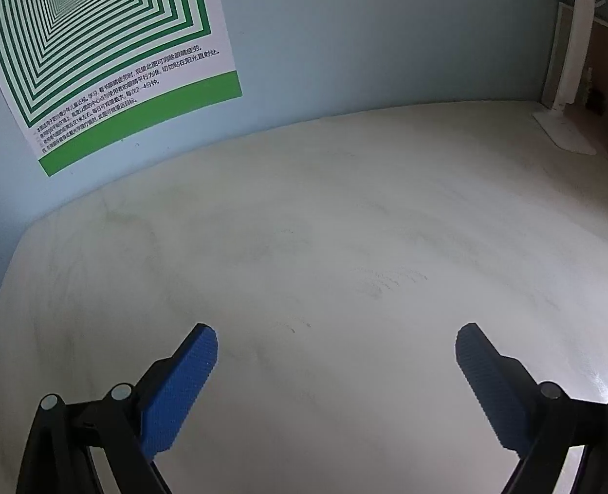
point column 508, row 32 depth value: 38 cm
point column 119, row 42/point column 317, row 102 farther from lens: point column 317, row 102
point column 193, row 259 distance from viewpoint: 34 cm
